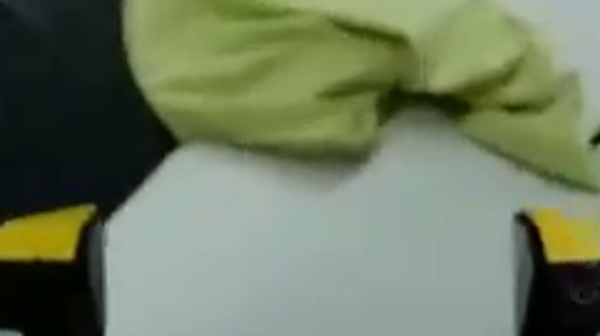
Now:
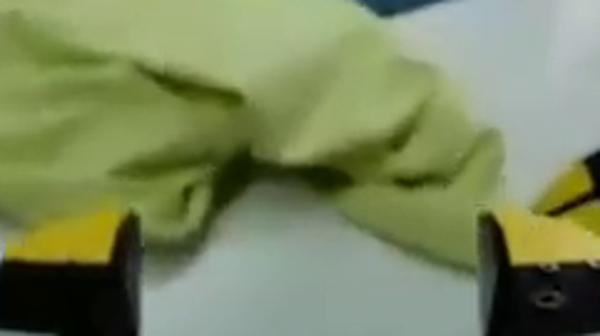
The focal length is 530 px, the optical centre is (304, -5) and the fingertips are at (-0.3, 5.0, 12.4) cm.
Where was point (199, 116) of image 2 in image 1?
[372, 54]
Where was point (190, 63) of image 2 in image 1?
[364, 13]
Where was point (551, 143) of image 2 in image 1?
out of view
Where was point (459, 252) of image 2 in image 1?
[551, 164]
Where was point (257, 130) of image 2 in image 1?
[411, 66]
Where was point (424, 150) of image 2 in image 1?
[524, 85]
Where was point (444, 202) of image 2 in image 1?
[540, 125]
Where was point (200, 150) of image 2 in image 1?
[372, 80]
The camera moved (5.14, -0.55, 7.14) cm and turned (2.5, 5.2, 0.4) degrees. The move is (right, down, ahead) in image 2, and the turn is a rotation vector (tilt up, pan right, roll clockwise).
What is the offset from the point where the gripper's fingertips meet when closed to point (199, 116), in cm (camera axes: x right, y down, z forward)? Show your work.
In image 1: (372, 54)
Lens distortion: small
Without the rotation = (372, 54) rotated by (-2.5, -5.2, -0.4) degrees = (324, 77)
Parallax in x = 324 − 199 = 125 px
Pixels from centre = 324 − 304 = 20 px
Depth = (focal length × move right − pixels from centre × move ahead) ÷ parallax = (530 × 5.14 − 20 × 7.14) ÷ 125 = (2724.2 − 142.8) ÷ 125 = 2581.4 ÷ 125 = 20.7 cm
Right of the camera ≈ -4.2 cm
Down from the camera ≈ 4.9 cm
Offset = (right, down, depth) − fingertips = (-4.2, 4.9, 20.7) − (-0.3, 5.0, 12.4) = (-3.9, -0.1, 8.3) cm
Between the fingers? no
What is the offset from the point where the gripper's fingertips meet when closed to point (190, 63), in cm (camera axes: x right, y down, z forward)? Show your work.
In image 1: (364, 13)
Lens distortion: small
Without the rotation = (364, 13) rotated by (-2.5, -5.2, -0.4) degrees = (316, 36)
Parallax in x = 316 − 190 = 126 px
Pixels from centre = 316 − 304 = 12 px
Depth = (focal length × move right − pixels from centre × move ahead) ÷ parallax = (530 × 5.14 − 12 × 7.14) ÷ 126 = (2724.2 − 85.68) ÷ 126 = 2638.52 ÷ 126 = 20.9 cm
Right of the camera = (x − centre x) × depth ÷ focal length = (190 − 304) × 20.9 ÷ 530 = -4.5 cm
Down from the camera = (y − centre y) × depth ÷ focal length = (63 − (-5)) × 20.9 ÷ 530 = 2.7 cm
Offset = (right, down, depth) − fingertips = (-4.5, 2.7, 20.9) − (-0.3, 5.0, 12.4) = (-4.2, -2.3, 8.5) cm
Between the fingers? no
